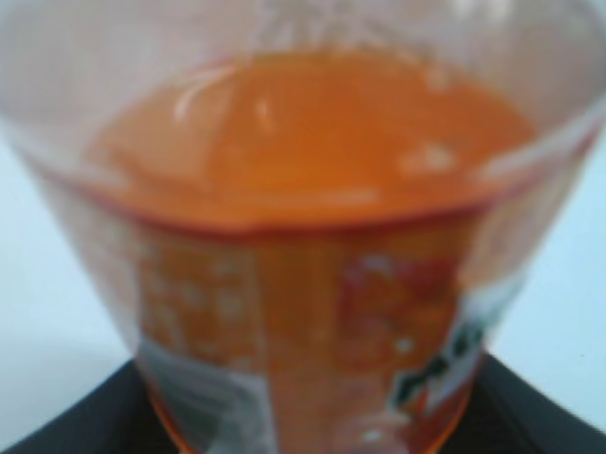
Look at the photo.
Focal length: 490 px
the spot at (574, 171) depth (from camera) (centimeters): 26.5
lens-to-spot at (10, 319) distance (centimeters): 20.9
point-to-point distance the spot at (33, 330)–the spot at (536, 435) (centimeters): 19.7
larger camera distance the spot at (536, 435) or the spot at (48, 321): spot at (48, 321)
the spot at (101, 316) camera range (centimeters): 21.1
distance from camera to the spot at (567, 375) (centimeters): 19.0
